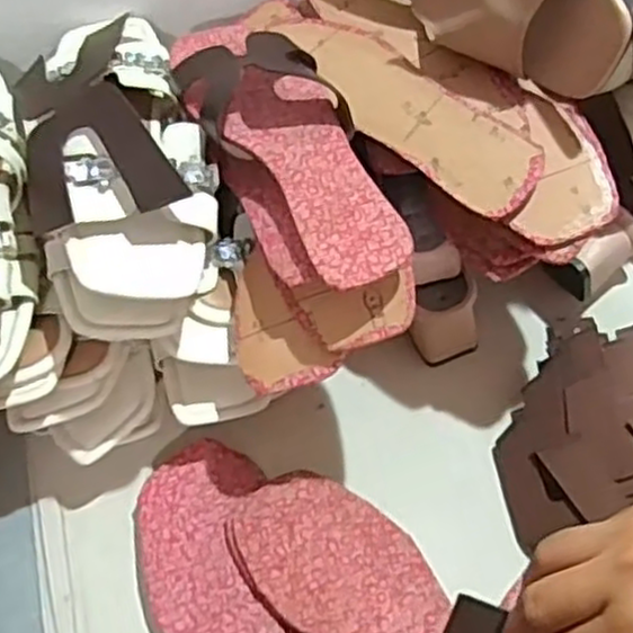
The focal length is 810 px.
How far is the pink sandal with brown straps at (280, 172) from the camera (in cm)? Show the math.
Opposite edges: (217, 26), (358, 285)
Actual span ≈ 18.5 cm
Span in the image = √((358 − 217)² + (285 − 26)²) = 295 px
Distance from the camera = focal length × actual span / span in the image = 810 × 18.5 / 295 = 50.8 cm
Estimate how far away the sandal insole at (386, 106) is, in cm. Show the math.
Opposite edges: (264, 26), (527, 200)
Actual span ≈ 21.0 cm
Span in the image = √((527 − 264)² + (200 − 26)²) = 315 px
Distance from the camera = focal length × actual span / span in the image = 810 × 21.0 / 315 = 54.0 cm
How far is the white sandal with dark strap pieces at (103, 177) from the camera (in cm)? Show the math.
Opposite edges: (66, 35), (170, 335)
Actual span ≈ 20.9 cm
Span in the image = √((170 − 66)² + (335 − 35)²) = 318 px
Distance from the camera = focal length × actual span / span in the image = 810 × 20.9 / 318 = 53.2 cm
